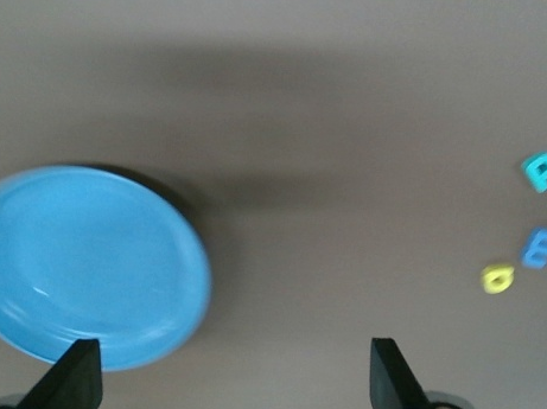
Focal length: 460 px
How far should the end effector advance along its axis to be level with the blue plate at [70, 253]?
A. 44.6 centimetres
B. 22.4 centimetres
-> B
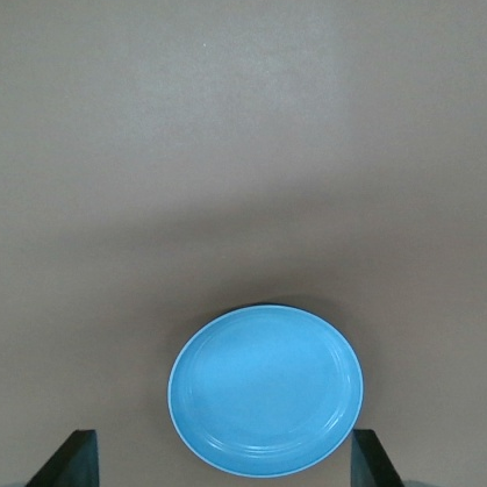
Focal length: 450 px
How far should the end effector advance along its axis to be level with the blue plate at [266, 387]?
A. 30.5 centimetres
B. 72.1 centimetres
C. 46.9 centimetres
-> A
